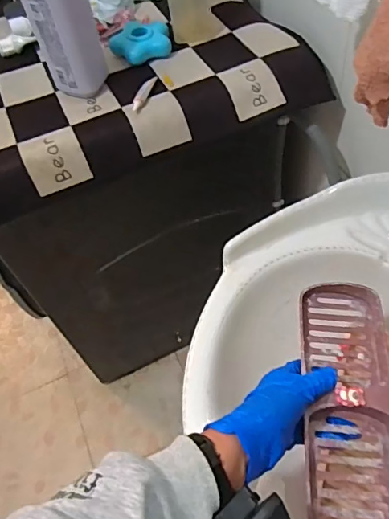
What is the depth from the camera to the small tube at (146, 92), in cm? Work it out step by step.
Opposite edges: (154, 76), (136, 112)
Real size across the line of sight ≈ 6.1 cm
Apparent size = √((154 - 136)² + (112 - 76)²) = 40 px
Focal length ≈ 460 px
Depth = focal length × real size / apparent size = 460 × 6.1 / 40 = 70.2 cm
